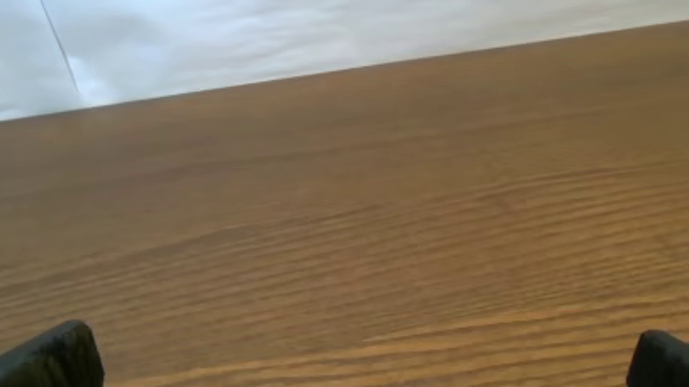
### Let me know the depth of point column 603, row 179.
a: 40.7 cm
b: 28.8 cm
a

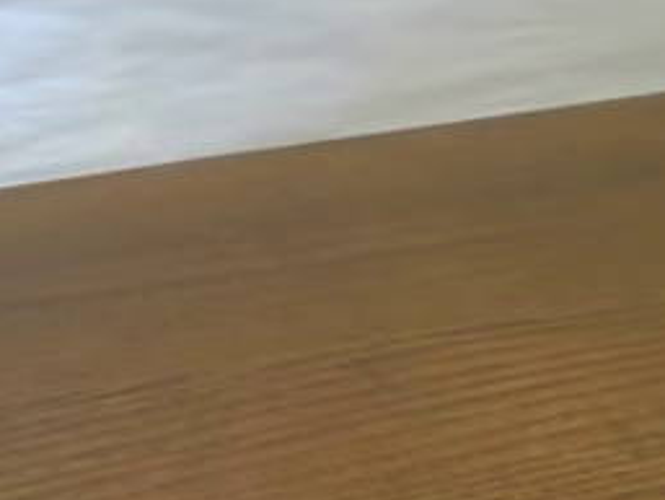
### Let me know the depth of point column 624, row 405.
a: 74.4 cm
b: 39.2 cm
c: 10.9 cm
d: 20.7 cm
b

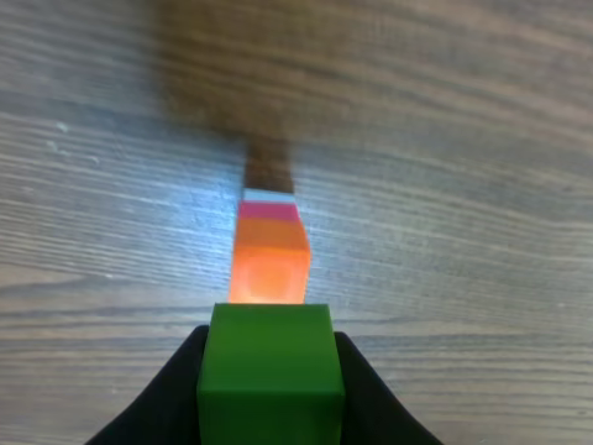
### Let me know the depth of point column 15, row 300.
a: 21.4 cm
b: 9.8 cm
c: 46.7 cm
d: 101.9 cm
a

